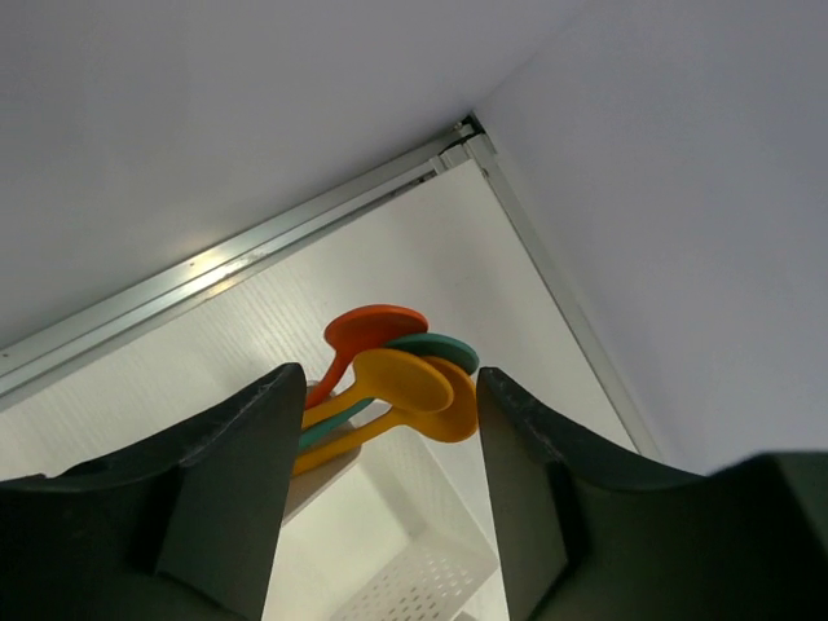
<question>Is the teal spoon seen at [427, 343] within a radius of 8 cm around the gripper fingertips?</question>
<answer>Yep</answer>
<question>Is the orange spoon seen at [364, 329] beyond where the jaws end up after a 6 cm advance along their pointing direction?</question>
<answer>Nope</answer>
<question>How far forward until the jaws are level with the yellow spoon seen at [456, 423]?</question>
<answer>1.9 cm</answer>
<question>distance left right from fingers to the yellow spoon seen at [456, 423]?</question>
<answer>Right: 2.5 cm</answer>
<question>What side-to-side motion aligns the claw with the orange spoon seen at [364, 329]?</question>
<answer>Left: 1.2 cm</answer>
